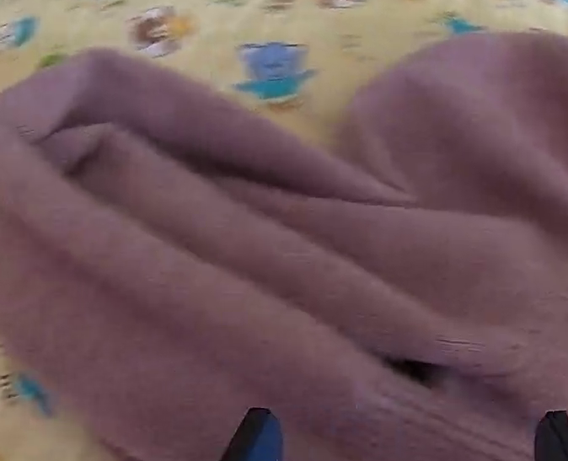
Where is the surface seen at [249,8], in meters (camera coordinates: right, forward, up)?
(-0.021, 0.239, 0.107)

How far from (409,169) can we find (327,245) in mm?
47

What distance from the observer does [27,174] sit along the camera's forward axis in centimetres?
15.3

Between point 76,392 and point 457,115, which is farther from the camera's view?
point 457,115

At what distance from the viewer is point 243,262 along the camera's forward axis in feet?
0.493

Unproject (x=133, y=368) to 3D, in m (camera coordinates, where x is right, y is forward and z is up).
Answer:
(-0.046, 0.146, -0.039)

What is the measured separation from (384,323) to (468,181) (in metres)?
0.070

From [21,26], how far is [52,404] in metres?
0.185

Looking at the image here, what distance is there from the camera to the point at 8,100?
16.3 cm

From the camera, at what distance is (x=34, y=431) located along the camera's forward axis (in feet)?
0.530

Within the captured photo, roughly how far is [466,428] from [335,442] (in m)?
0.038

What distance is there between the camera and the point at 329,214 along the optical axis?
164 mm

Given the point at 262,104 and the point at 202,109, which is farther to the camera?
the point at 262,104

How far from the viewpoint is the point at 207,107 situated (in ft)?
0.580

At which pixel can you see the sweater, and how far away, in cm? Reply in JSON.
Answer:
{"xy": [503, 191], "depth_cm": 18.1}

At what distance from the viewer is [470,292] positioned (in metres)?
0.153

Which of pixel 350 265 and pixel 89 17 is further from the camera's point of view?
pixel 89 17

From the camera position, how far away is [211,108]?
0.177 metres
